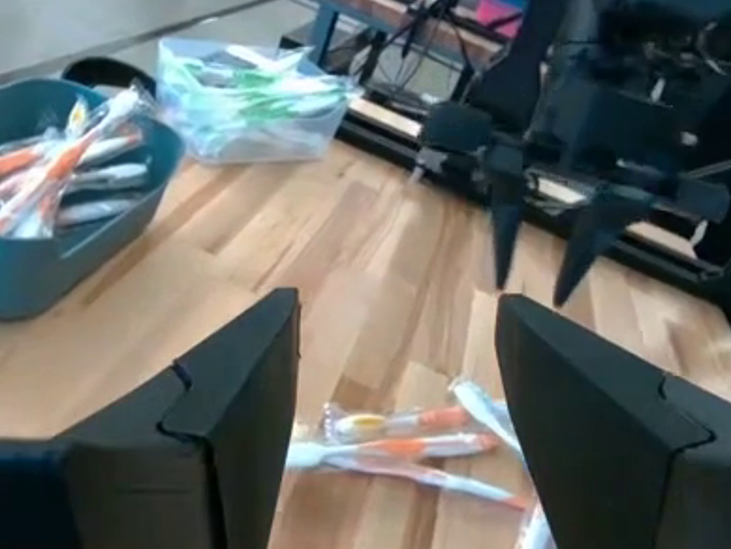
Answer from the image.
<question>The teal bin @ (6, 277) must be brought in line with the gripper. Does it move left or right in the image?
a) left
b) right</question>
<answer>b</answer>
<question>Would the fingertips move past the teal bin @ (6, 277) with the gripper advancing 300 mm?
a) Yes
b) No</question>
<answer>a</answer>
